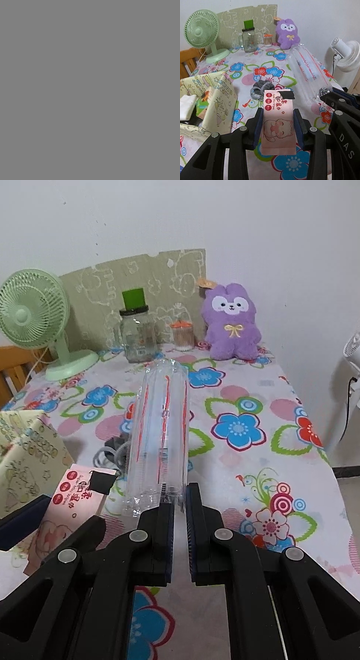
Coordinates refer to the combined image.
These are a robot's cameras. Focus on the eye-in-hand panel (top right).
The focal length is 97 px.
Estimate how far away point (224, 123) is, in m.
0.17
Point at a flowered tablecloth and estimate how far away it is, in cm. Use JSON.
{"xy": [260, 64], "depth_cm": 41.3}
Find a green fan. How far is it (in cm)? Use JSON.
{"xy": [202, 31], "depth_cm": 29.7}
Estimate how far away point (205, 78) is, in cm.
20.6
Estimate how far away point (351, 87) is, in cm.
107.1
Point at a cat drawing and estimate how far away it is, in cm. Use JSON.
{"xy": [279, 128], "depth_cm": 10.5}
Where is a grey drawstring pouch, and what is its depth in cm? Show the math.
Location: (260, 88)
Edge pixels: (251, 98), (270, 81)
Size in the image = √((270 - 251)² + (98 - 81)²) = 25 px
Real size ≈ 6.9 cm
Depth = focal length · real size / size in the image = 97 · 6.9 / 25 = 26.8 cm
